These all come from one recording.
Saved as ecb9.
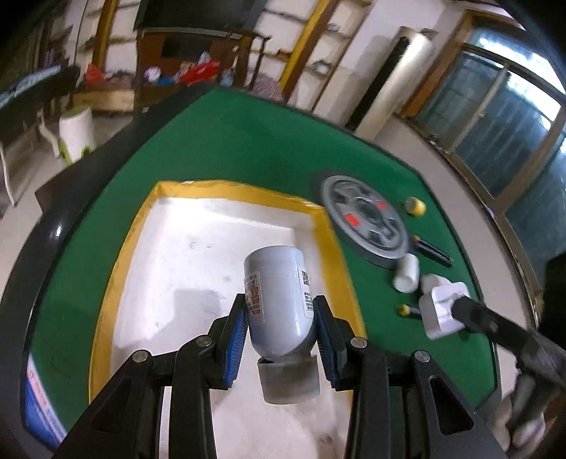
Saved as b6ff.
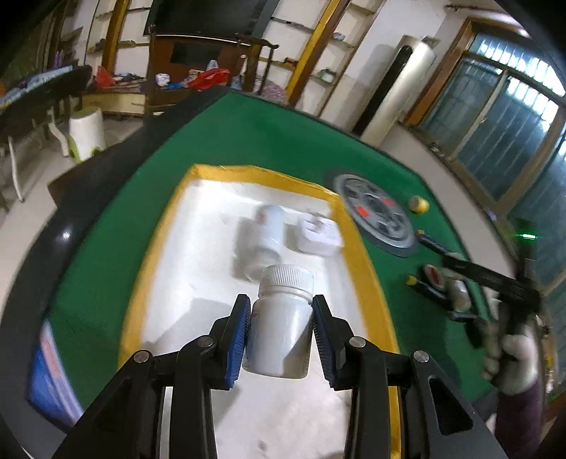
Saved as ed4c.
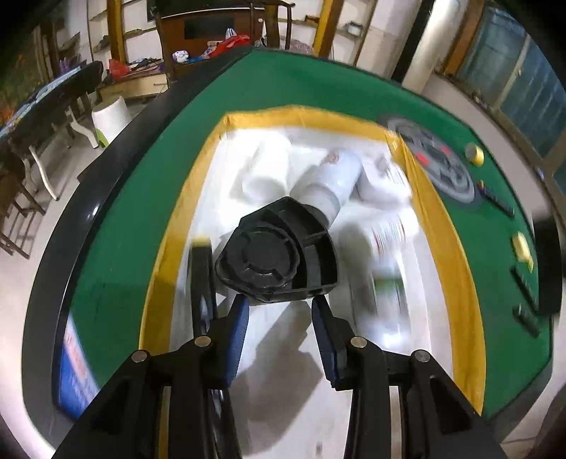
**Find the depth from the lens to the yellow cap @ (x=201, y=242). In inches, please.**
roughly 4.9 inches

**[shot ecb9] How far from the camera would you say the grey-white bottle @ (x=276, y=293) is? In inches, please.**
roughly 3.8 inches

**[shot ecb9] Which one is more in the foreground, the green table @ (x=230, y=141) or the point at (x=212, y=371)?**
the point at (x=212, y=371)

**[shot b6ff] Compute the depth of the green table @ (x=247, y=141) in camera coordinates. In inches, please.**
roughly 14.1 inches

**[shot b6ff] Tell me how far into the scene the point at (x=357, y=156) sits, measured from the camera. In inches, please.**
roughly 21.2 inches

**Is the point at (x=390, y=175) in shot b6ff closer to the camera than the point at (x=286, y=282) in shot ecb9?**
nope

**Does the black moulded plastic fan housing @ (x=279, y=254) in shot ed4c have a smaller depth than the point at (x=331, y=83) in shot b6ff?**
yep

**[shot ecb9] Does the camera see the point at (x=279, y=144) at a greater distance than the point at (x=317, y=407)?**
yep

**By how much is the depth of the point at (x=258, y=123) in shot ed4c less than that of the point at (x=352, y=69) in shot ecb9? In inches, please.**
54.5 inches

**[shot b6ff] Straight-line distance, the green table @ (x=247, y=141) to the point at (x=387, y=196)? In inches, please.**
roughly 12.6 inches

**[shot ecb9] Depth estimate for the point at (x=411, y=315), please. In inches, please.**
roughly 10.1 inches

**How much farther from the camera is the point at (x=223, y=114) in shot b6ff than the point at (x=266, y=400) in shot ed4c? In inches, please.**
12.3 inches

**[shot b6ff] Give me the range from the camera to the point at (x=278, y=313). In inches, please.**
roughly 4.1 inches

